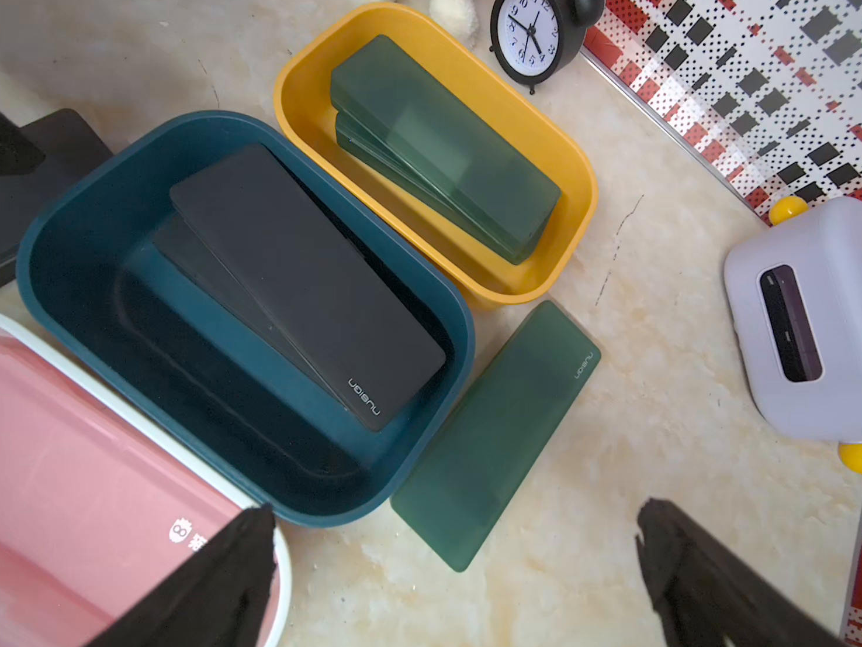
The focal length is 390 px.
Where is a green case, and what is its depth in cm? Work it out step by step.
Location: (451, 500)
Edges: (424, 540), (575, 325)
Apparent size = sqrt((575 - 424)^2 + (540 - 325)^2) = 263 px
Physical size ≈ 19.7 cm
Distance = focal length * physical size / apparent size = 390 * 19.7 / 263 = 29.2 cm
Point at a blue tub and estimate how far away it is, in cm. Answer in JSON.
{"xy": [104, 293], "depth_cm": 26.6}
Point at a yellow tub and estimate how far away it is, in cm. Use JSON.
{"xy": [513, 278], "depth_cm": 36.1}
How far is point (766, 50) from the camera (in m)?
0.417
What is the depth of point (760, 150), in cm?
48.5
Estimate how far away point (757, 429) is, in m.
0.398
